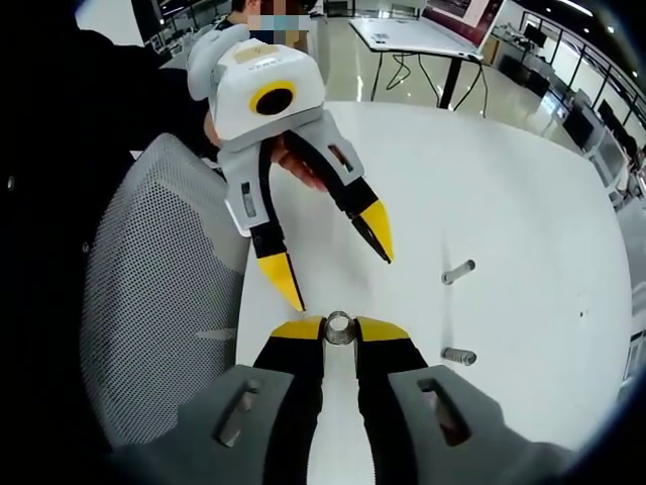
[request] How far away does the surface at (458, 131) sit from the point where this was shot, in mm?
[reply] 363 mm from the camera.
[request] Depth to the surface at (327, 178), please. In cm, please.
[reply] Its depth is about 16.4 cm.
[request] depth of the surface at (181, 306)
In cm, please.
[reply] 18.6 cm.
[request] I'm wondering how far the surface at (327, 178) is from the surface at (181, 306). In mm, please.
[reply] They're about 207 mm apart.
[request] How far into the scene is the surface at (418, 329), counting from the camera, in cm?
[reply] About 21.1 cm.
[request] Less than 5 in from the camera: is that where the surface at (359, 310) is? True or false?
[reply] false
